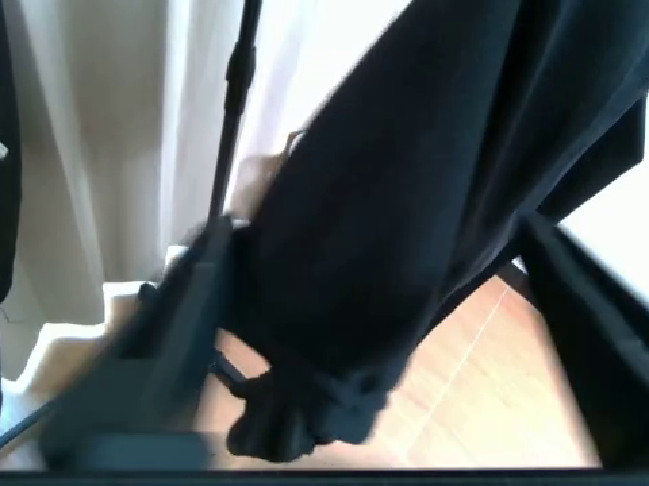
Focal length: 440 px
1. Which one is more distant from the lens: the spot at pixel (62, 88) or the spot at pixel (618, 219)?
The spot at pixel (618, 219).
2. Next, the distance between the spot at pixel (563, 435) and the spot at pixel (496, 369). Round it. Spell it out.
Twenty-seven centimetres.
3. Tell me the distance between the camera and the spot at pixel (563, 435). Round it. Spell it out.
One hundred thirty-two centimetres.
